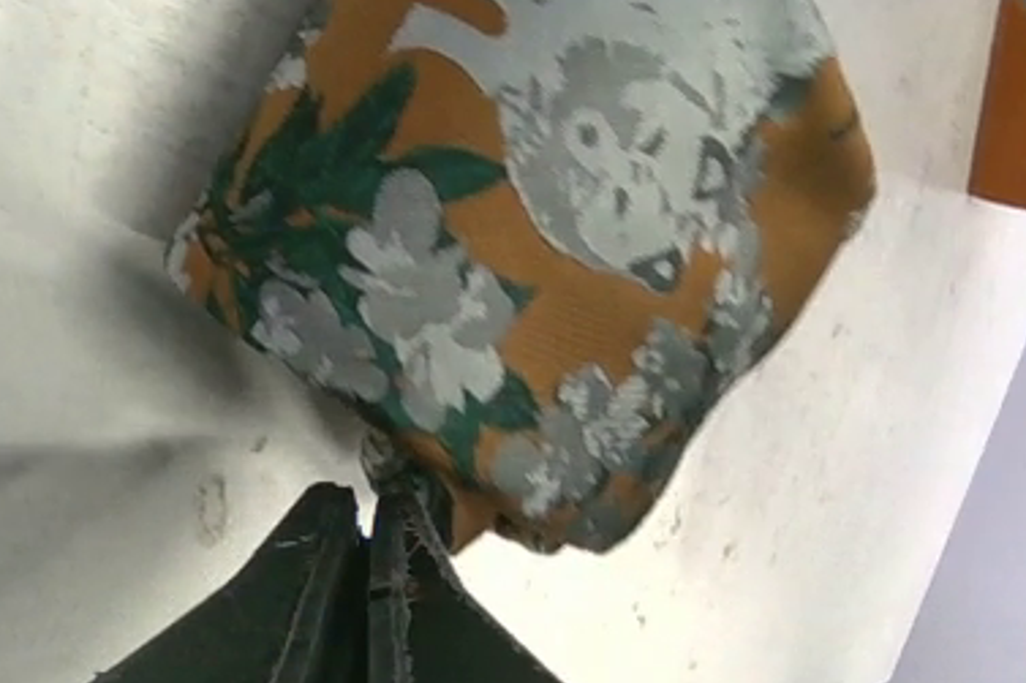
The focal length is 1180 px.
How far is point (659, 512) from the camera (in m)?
0.316
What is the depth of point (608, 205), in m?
0.127
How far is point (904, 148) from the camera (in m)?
0.382
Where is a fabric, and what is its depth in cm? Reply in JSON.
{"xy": [537, 197], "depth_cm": 12.4}
